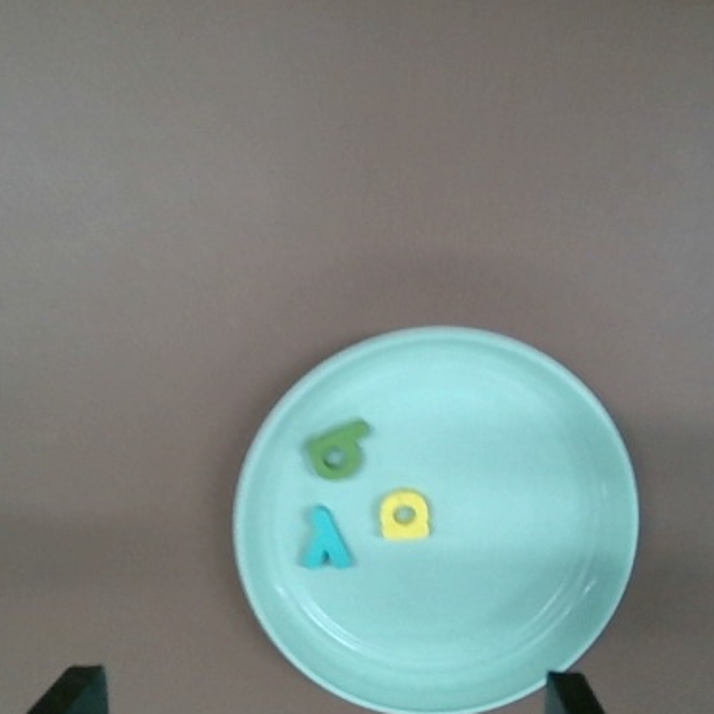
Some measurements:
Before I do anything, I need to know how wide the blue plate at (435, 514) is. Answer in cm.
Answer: 19.7cm.
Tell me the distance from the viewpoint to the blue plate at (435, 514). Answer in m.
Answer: 0.388m.
